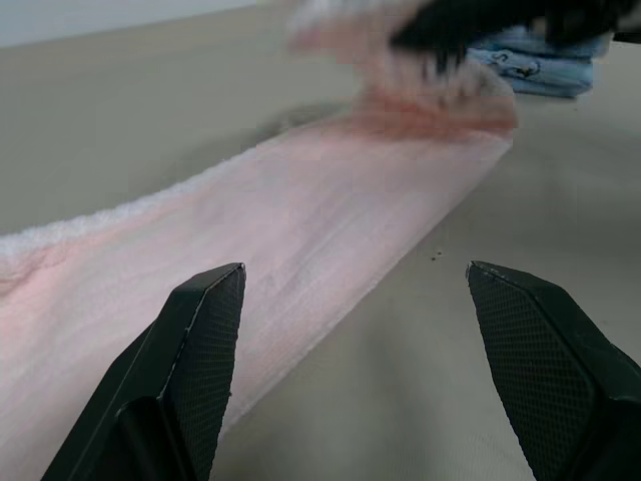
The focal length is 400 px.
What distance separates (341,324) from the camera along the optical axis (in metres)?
0.149

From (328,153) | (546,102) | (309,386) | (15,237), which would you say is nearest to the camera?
(309,386)

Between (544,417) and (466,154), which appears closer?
(544,417)

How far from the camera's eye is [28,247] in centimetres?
17.7

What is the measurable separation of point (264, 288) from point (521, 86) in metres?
0.345

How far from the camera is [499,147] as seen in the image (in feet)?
0.861

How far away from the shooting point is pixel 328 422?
12.0cm

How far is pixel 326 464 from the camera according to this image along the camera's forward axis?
0.110 meters

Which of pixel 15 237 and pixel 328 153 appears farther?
pixel 328 153

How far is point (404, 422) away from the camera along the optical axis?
12.1cm

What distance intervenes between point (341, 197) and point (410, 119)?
0.334 feet

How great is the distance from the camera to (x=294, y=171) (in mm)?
231

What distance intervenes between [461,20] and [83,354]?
206 millimetres

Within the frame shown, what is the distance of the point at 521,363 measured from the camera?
0.257 ft

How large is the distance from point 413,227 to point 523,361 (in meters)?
0.120

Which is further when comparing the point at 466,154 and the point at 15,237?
the point at 466,154

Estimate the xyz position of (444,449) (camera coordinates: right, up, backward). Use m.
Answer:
(0.036, -0.061, -0.115)

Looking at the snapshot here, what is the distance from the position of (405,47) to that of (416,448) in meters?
0.185

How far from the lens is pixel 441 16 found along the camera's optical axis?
18.0 centimetres

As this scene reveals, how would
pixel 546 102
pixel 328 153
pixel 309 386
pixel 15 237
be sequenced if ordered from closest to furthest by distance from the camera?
pixel 309 386 < pixel 15 237 < pixel 328 153 < pixel 546 102

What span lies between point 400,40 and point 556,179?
125 mm

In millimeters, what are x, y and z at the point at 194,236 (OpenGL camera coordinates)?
(-58, 2, -184)

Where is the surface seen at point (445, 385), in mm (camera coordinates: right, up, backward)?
(41, -48, -131)
